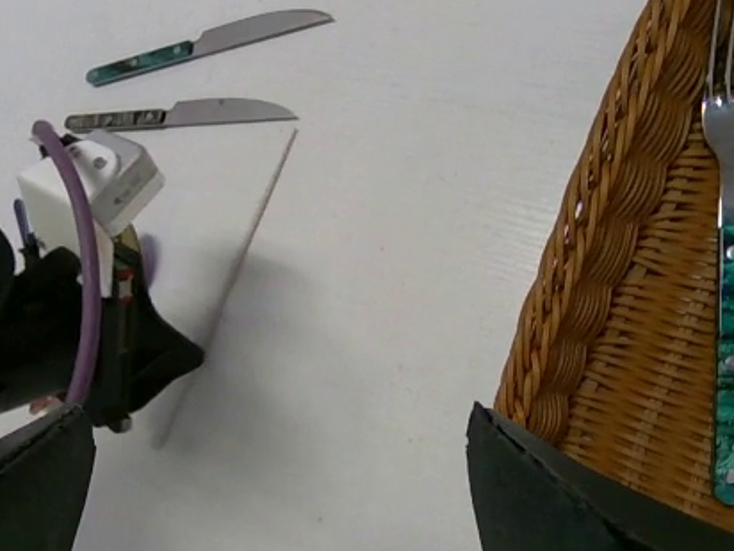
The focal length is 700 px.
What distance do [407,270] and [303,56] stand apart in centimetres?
17.1

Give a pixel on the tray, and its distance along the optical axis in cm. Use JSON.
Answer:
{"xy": [611, 225], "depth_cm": 31.2}

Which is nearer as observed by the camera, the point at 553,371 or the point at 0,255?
the point at 0,255

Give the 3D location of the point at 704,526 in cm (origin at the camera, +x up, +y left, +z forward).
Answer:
(-3.1, -4.2, 8.7)

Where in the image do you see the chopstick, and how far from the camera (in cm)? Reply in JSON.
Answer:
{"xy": [255, 225], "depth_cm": 46.1}

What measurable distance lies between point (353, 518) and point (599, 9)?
0.297 meters

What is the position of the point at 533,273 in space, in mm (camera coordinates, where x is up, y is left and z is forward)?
(0, -84, 363)

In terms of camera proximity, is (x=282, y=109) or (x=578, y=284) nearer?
(x=578, y=284)

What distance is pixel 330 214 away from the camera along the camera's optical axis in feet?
1.417

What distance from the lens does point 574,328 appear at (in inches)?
12.26

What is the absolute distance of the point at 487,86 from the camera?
0.400m

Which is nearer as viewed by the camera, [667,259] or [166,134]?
[667,259]

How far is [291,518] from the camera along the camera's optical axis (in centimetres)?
39.7

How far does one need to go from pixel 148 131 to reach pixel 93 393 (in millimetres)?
245

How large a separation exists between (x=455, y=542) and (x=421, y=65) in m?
0.269

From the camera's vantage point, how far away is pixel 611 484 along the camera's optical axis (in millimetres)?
101

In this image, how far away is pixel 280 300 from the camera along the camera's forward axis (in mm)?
436

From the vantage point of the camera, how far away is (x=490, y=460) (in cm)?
13.2

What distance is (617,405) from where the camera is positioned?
0.323 m
